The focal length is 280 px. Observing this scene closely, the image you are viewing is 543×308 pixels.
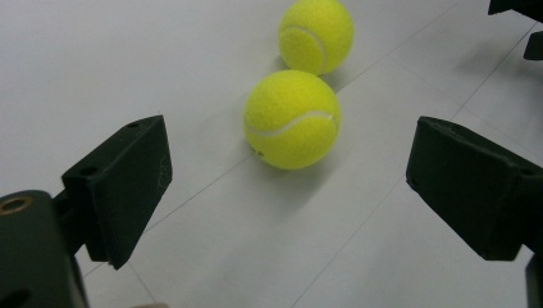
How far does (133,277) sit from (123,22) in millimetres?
243

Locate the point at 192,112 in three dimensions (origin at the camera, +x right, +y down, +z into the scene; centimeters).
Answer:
(-6.3, -3.4, 22.3)

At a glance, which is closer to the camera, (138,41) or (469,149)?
(469,149)

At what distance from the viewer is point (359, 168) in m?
0.217

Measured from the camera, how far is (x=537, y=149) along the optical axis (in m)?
0.255

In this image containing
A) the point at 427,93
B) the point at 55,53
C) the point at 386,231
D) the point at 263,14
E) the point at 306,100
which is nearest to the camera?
the point at 306,100

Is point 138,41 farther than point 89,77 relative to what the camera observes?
Yes

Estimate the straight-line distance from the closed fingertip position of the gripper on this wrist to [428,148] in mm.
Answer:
49

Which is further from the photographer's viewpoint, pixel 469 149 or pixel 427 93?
pixel 427 93

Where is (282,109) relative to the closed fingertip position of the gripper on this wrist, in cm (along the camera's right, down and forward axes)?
(0.2, -2.1, 5.4)

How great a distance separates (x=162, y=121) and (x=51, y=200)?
0.038 metres

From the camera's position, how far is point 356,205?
0.199 metres

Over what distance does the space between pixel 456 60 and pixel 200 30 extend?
0.940 feet

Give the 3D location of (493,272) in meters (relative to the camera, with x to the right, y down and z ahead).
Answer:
(0.151, 0.080, 0.187)

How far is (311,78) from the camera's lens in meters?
0.175

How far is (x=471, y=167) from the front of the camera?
2.82 inches

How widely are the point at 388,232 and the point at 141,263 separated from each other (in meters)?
0.160

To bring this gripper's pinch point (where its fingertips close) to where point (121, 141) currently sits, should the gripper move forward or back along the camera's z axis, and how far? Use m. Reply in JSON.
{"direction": "back", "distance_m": 0.031}

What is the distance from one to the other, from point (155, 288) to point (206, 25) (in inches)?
9.72

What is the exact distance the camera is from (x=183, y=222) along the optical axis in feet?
0.576

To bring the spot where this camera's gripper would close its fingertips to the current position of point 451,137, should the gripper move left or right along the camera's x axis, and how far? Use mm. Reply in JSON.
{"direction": "right", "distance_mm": 46}

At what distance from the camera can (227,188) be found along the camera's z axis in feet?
0.632

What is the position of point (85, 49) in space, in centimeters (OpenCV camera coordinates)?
(-16.7, -9.4, 24.8)

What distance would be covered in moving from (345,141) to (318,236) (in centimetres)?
8.5

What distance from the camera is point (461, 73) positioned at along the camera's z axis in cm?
30.4

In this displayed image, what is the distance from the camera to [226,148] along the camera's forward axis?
8.26 inches

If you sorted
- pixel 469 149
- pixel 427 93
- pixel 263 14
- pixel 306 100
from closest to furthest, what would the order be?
pixel 469 149 → pixel 306 100 → pixel 427 93 → pixel 263 14
